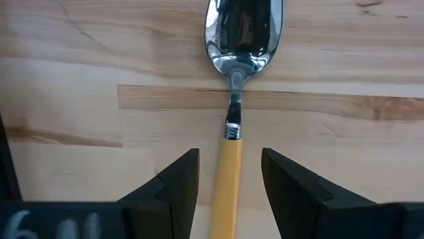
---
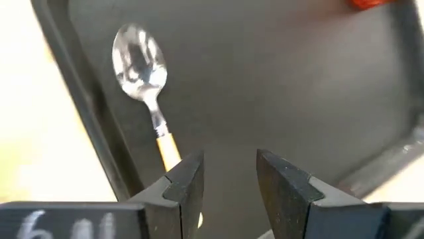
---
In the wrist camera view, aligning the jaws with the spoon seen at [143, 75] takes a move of 3 inches to the left and 1 inch up.
